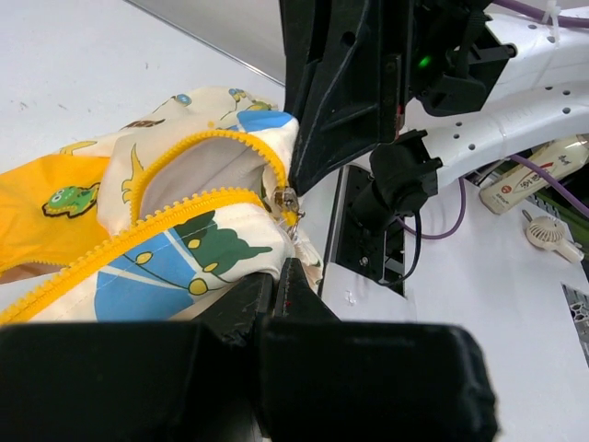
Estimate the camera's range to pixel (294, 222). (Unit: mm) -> 166 mm
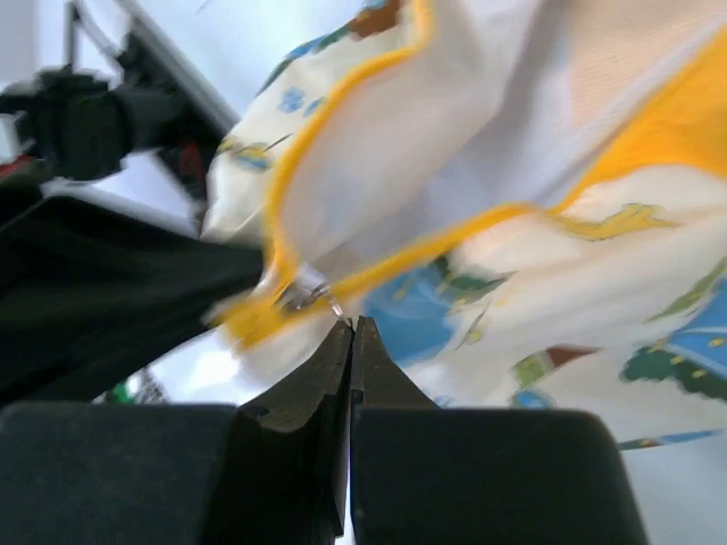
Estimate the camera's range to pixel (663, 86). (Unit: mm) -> 207 mm
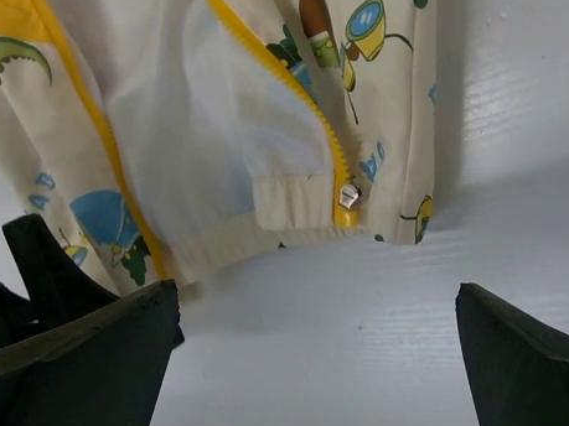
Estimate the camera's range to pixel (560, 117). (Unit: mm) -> 197 mm
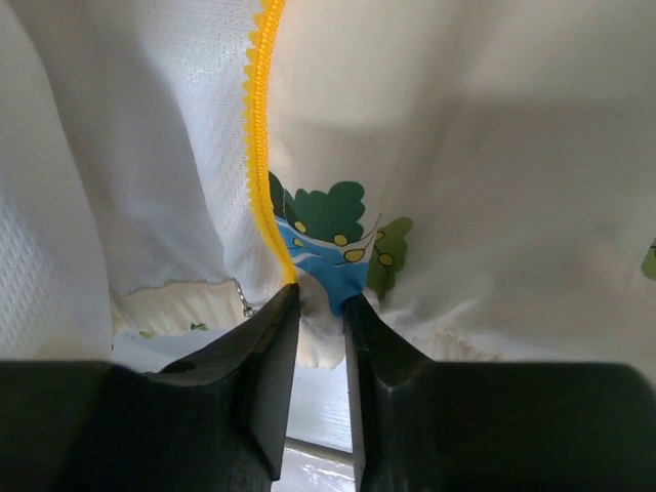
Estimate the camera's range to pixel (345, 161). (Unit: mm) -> 110 mm
